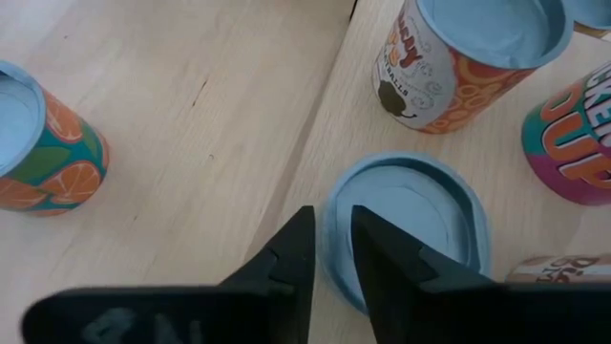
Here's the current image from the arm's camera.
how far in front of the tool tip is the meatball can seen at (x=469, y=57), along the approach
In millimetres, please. Looks like 25 mm.
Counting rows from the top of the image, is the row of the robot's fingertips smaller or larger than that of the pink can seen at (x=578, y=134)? The row number is larger for the robot's fingertips.
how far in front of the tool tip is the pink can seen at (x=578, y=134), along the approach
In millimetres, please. Looks like 39 mm.
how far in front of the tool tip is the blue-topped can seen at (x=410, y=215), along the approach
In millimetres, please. Looks like 13 mm.
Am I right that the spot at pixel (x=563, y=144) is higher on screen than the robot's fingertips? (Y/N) Y.
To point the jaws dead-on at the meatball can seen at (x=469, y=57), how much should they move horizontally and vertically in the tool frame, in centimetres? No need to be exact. It's 5 cm right and 6 cm up in the gripper's frame.
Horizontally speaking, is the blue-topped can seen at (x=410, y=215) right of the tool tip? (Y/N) Y.
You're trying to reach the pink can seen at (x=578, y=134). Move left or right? My answer: right.
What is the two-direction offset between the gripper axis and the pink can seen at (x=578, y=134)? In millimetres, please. Aligning the claw with the pink can seen at (x=578, y=134) in the gripper frame takes 112 mm right and 23 mm up.
